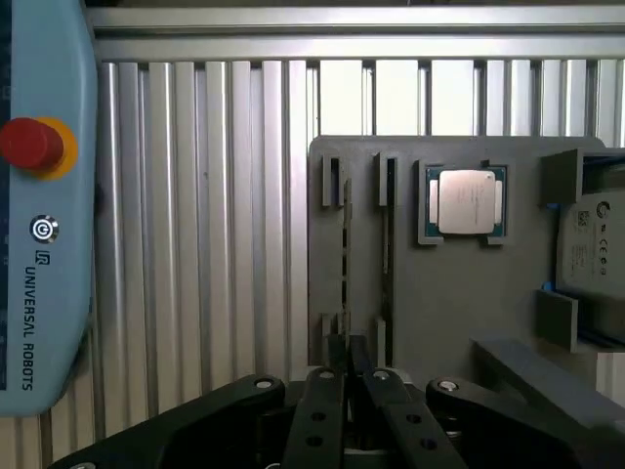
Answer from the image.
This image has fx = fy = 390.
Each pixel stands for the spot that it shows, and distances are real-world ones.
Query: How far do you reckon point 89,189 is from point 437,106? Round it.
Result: 24cm
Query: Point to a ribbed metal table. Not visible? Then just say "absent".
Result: 215,243
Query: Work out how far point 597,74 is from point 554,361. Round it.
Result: 21cm
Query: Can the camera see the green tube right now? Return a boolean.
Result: false
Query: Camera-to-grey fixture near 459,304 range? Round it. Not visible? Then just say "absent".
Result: 27cm
